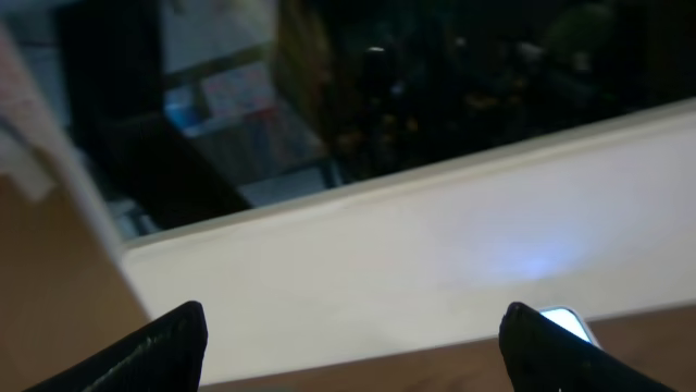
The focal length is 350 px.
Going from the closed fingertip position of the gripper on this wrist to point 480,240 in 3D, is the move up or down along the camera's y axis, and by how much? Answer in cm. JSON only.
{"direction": "down", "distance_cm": 4.6}

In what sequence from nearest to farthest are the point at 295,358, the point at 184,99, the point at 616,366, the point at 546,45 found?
the point at 616,366, the point at 546,45, the point at 184,99, the point at 295,358

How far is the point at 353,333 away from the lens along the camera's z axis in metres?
0.74

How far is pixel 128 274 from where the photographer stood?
0.72 metres

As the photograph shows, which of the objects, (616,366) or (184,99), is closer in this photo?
(616,366)

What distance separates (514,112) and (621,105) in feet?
0.58

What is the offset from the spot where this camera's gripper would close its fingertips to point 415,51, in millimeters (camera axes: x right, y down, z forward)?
(108, -270, 480)

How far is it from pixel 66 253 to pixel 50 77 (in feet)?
1.04

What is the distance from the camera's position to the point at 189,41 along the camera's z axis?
591 mm

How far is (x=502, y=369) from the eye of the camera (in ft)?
2.14

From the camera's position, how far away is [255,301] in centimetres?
72.9

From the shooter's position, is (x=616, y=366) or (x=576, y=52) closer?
(x=616, y=366)

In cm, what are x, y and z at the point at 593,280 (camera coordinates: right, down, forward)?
(46.1, 15.9, 66.4)

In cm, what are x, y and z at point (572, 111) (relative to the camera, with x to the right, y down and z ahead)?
(37.9, -14.5, 59.8)

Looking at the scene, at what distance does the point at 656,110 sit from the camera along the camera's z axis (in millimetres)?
582

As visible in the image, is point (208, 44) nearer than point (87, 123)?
Yes

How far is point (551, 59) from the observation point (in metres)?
0.57

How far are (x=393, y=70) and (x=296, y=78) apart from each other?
164 mm

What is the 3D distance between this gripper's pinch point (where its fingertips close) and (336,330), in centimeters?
69.6

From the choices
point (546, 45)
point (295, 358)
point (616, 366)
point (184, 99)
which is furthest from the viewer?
point (295, 358)

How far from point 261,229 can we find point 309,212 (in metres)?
0.10

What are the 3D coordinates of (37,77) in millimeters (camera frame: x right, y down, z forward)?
(-564, -214, 630)

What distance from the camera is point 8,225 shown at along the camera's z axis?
1.752ft

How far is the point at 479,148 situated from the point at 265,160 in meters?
0.39

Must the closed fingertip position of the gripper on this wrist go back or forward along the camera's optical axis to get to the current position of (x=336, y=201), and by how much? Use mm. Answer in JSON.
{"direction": "forward", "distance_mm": 549}

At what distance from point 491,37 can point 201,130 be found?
52.3 cm

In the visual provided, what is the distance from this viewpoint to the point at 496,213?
0.63 m
